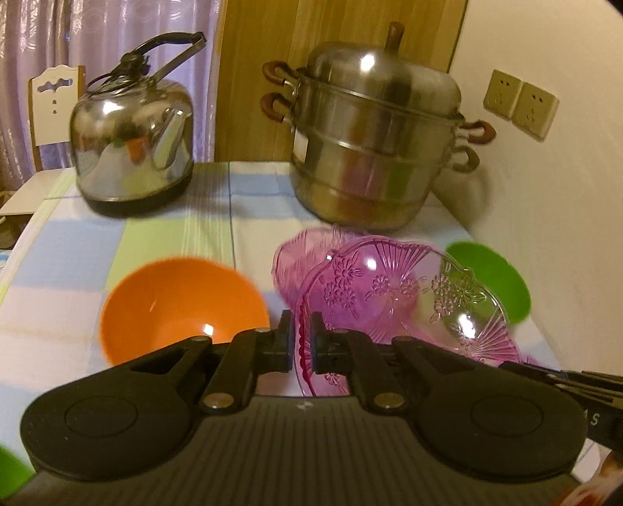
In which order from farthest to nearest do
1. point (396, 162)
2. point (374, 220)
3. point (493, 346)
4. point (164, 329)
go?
point (374, 220), point (396, 162), point (164, 329), point (493, 346)

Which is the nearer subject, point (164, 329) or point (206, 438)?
point (206, 438)

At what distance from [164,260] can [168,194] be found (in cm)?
21.0

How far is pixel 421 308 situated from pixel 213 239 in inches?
11.71

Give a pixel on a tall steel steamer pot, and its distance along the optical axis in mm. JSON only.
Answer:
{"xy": [374, 132], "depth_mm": 356}

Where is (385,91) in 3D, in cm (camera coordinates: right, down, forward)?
(10.4, -19.8, 32.4)

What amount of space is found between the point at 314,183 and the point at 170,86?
27.7 centimetres

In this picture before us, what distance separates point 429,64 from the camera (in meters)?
0.521

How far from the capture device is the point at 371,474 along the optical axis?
3.8 centimetres

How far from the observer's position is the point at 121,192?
0.372 metres

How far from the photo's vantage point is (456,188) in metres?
0.578

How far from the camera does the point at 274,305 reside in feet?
1.111

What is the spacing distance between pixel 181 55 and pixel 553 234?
2.092 feet

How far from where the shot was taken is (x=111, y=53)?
897 mm

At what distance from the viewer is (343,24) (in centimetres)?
43.9

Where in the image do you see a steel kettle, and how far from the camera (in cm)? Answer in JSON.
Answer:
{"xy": [132, 152], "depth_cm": 34.7}

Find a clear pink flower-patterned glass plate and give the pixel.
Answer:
(409, 296)

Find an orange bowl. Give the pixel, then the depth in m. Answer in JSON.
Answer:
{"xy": [183, 308], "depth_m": 0.281}

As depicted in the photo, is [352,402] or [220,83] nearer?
[352,402]

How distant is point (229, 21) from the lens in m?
0.397

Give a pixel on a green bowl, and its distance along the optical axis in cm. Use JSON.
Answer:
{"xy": [498, 280], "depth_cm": 35.9}

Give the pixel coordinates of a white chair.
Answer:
[55, 109]

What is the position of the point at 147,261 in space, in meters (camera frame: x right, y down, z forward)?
(-0.209, 0.019, 0.352)
